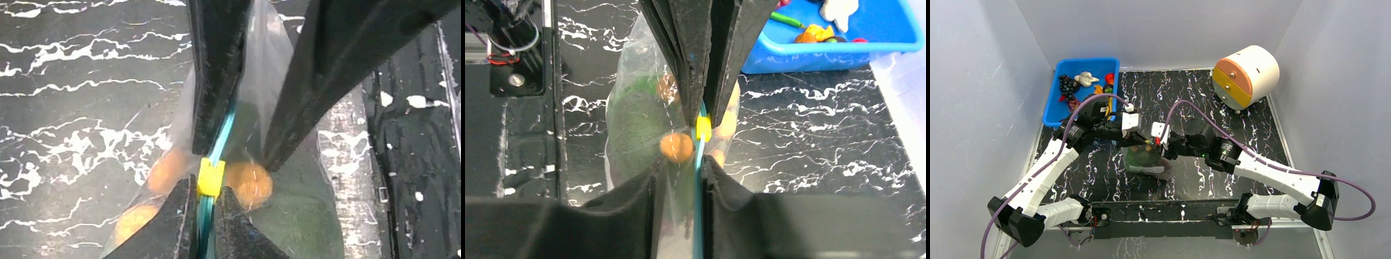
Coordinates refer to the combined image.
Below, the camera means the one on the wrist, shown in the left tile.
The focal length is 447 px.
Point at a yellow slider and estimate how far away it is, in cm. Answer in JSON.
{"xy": [210, 178], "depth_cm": 13.9}
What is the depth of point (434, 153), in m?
0.40
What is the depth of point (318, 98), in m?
0.14
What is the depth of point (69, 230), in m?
0.41
